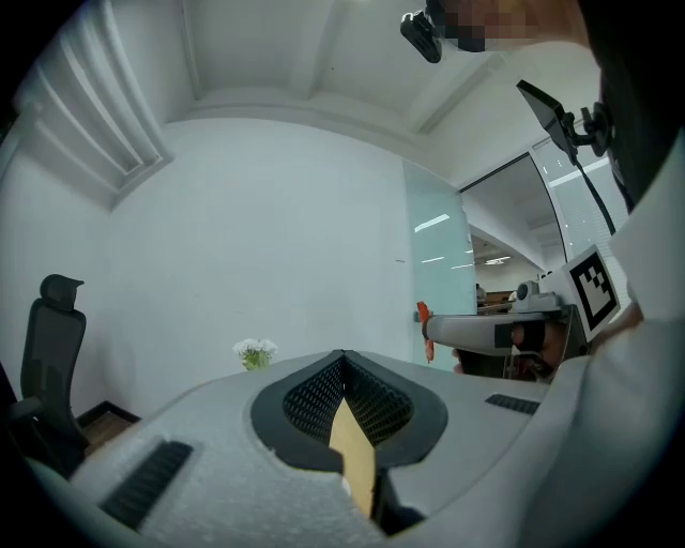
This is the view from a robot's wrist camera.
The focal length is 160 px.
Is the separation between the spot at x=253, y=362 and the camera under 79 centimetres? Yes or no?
Yes
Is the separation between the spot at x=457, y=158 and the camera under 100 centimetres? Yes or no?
No
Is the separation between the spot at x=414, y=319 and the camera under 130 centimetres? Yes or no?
Yes
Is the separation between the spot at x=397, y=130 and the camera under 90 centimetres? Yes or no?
No
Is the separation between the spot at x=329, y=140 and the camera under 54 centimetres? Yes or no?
No
